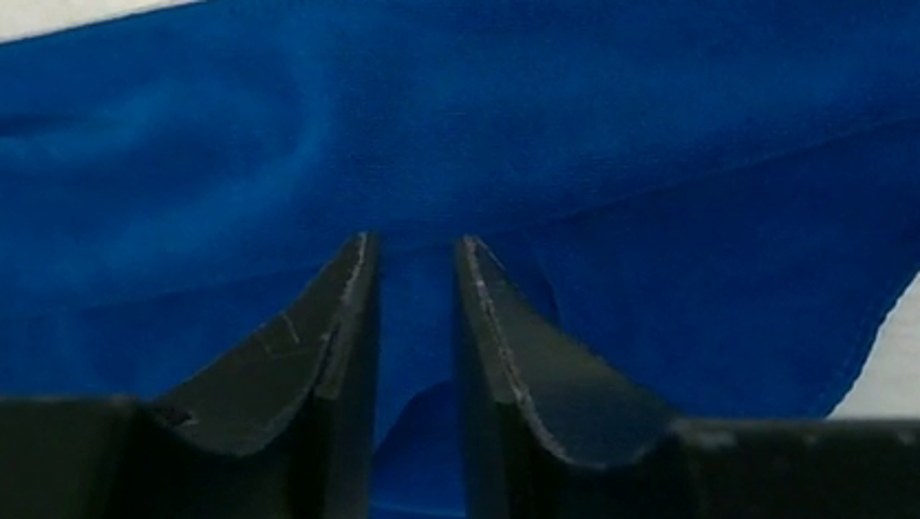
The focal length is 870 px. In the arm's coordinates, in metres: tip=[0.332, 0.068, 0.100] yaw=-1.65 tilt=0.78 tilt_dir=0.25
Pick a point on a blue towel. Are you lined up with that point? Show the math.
Blue towel: at (715, 164)
Where the gripper would land if lowered vertically: (502, 183)
Gap right in the picture ≈ 0.050 m
Gap up in the picture ≈ 0.006 m
Picture right, in the arm's axes = (cos(yaw), sin(yaw)) = (cos(-1.65), sin(-1.65)) = (-0.079, -0.997)
Picture up, in the arm's axes = (-sin(yaw), cos(yaw)) = (0.997, -0.079)
Move = gap right × picture right + gap up × picture up = 0.050 × (-0.079, -0.997) + 0.006 × (0.997, -0.079) = (0.002, -0.050) m
Goal = tip + move = (0.332, 0.068) + (0.002, -0.050) = (0.334, 0.018) m
Length of the move = √(0.002² + (-0.050)²) = 0.050 m
Lined up (within 0.02 m)? 0.050 ≥ 0.02, so no
